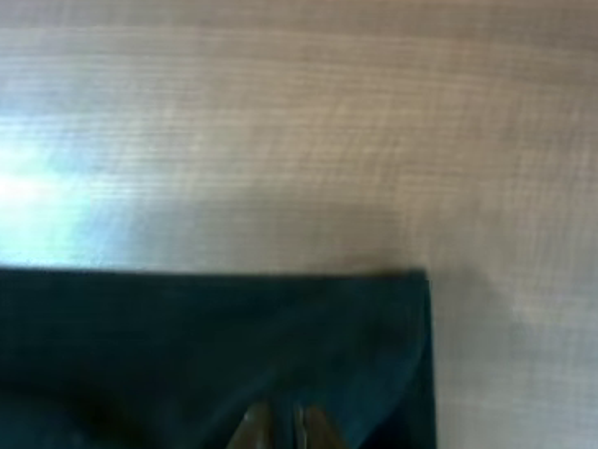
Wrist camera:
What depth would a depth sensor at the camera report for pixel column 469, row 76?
21 centimetres
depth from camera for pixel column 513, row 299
21 centimetres
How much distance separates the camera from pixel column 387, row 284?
21 centimetres
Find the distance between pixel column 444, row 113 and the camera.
21 centimetres
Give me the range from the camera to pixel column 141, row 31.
23 centimetres
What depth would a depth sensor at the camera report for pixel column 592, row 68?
20 centimetres
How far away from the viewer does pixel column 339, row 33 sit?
22 centimetres
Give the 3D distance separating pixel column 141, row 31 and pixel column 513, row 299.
19 centimetres
